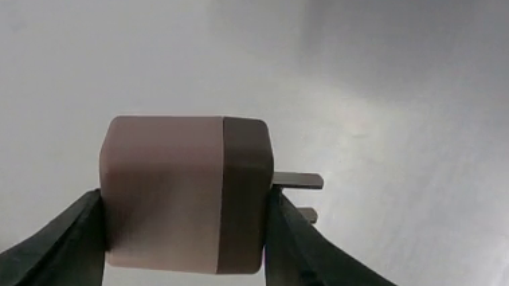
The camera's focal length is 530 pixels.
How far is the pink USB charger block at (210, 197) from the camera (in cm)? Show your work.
Physical size ≈ 4.2 cm
Edges: (210, 117), (210, 273)
Size in the image = 273 - 117 = 156 px
Distance = focal length · physical size / size in the image = 530 · 4.2 / 156 = 14.3 cm
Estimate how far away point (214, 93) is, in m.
0.244
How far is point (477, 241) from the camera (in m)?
0.206
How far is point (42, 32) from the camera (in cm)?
28.6
